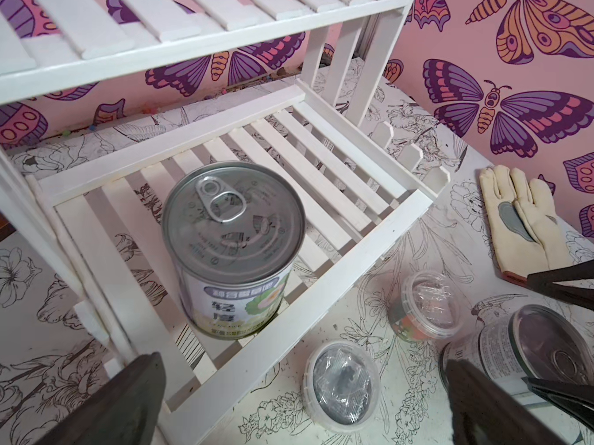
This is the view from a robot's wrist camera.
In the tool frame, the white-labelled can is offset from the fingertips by 0.04 metres to the left, 0.00 metres up and 0.07 metres forward.
